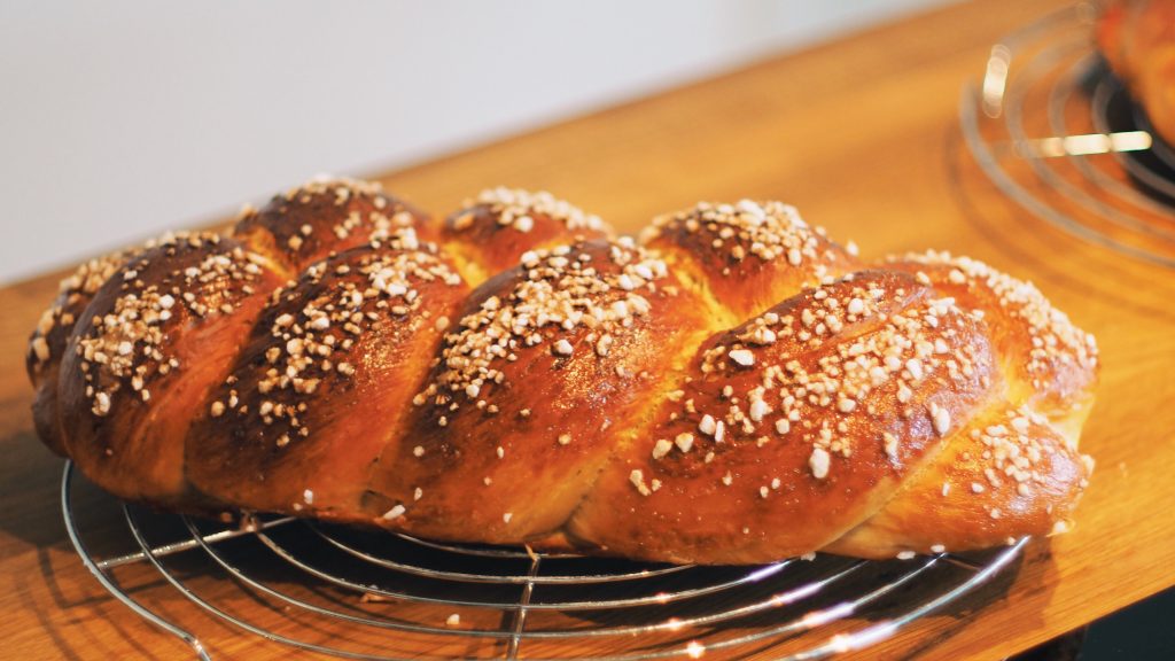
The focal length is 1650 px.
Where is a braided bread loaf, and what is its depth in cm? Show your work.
Location: (572, 378)
Endpoints: (37, 352), (1089, 403)
Size in pixels = √((1089 − 37)² + (403 − 352)²) = 1053 px
Real size ≈ 32.0 cm
Distance = focal length × real size ÷ size in pixels = 1650 × 32.0 ÷ 1053 = 50.1 cm
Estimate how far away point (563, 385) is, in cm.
49.1
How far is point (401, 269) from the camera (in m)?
0.52
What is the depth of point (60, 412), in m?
0.53
